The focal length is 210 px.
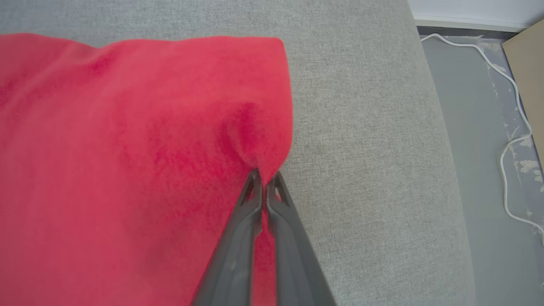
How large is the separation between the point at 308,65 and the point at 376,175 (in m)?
0.105

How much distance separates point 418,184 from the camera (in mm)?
163

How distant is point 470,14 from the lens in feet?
1.862

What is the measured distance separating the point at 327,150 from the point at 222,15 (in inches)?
5.42

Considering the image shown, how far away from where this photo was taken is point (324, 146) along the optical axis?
16.2cm

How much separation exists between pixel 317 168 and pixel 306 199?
0.081ft

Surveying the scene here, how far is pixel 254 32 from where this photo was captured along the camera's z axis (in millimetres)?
168

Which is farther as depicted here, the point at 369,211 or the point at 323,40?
the point at 323,40

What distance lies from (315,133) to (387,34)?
0.379 ft

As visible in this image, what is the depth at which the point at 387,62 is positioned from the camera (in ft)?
0.578

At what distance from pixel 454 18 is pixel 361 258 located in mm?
790

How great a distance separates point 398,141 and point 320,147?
2.60 inches

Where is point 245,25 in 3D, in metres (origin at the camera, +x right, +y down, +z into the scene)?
(-0.020, -0.103, 0.168)

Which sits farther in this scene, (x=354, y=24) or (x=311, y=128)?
(x=354, y=24)

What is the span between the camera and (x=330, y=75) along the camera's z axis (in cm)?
17.4

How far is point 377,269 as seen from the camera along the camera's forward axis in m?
0.151

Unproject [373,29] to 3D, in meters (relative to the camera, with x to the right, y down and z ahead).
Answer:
(0.092, -0.108, 0.182)

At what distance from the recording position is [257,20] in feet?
0.562

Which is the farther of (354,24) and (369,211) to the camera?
(354,24)

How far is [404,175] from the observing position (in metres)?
0.165

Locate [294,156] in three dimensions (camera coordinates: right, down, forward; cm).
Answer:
(1.8, 0.4, 15.6)
